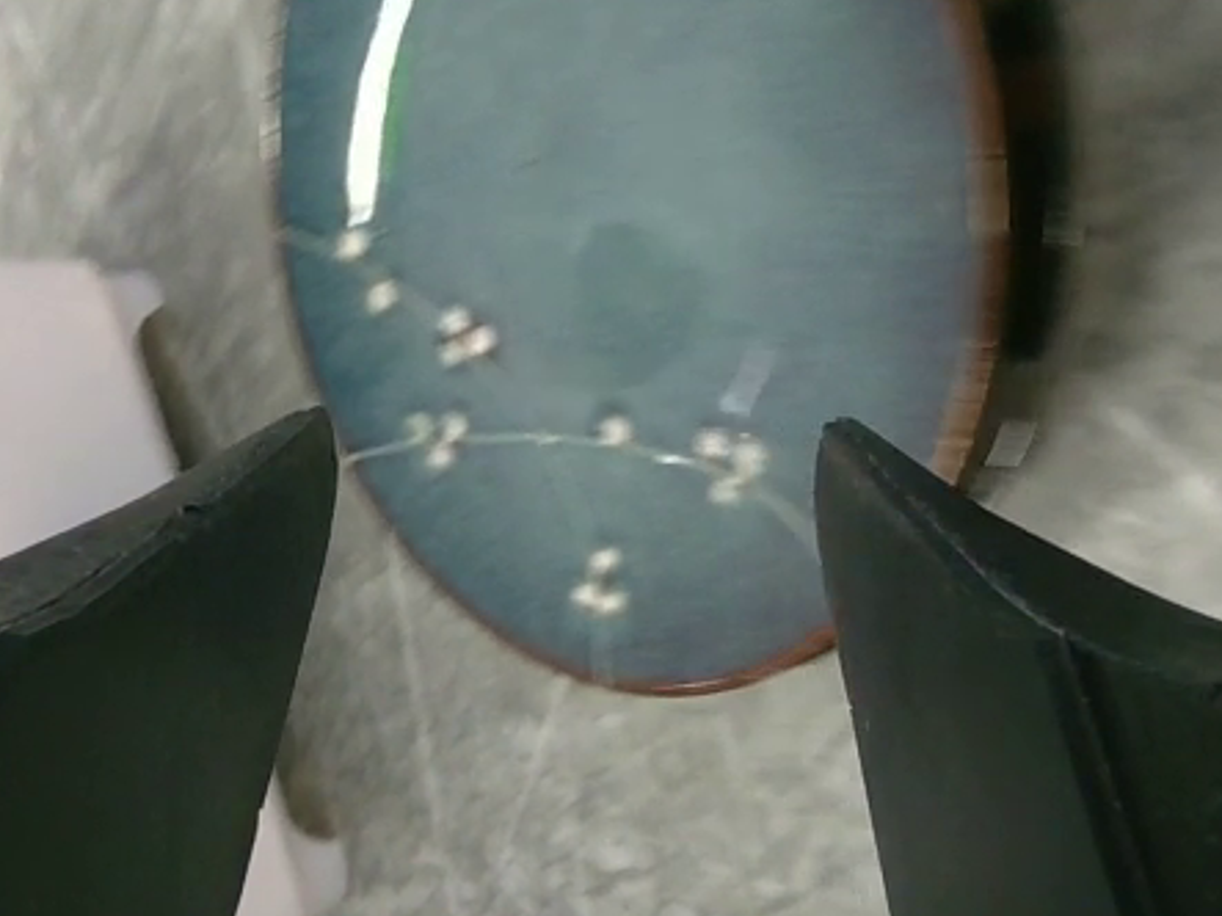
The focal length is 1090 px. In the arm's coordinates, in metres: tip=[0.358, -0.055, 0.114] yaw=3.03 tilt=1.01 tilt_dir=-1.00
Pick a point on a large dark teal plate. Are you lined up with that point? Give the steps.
Large dark teal plate: pixel (644, 186)
Spot straight below the gripper: (826, 370)
Offset right in the image ≈ -0.052 m
Offset up in the image ≈ 0.030 m
Image right, in the arm's axes = (cos(yaw), sin(yaw)) = (cos(3.03), sin(3.03)) = (-0.994, 0.111)
Image up, in the arm's axes = (-sin(yaw), cos(yaw)) = (-0.111, -0.994)
Move = offset right × image right + offset up × image up = -0.052 × (-0.994, 0.111) + 0.030 × (-0.111, -0.994) = (0.048, -0.036) m
Target = tip + move = (0.358, -0.055) + (0.048, -0.036) = (0.406, -0.091) m
Length of the move = √(0.048² + (-0.036)²) = 0.060 m
Lined up (within 0.02 m)? 0.060 ≥ 0.02, so no
